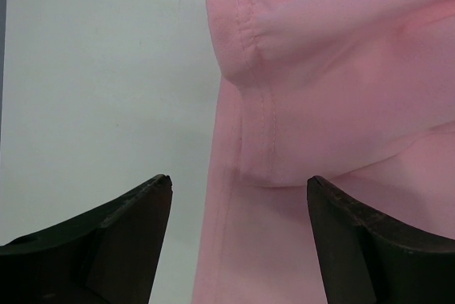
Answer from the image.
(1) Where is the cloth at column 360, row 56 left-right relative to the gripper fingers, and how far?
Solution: right: 6.0 cm
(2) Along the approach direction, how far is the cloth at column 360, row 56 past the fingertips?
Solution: around 4.8 cm
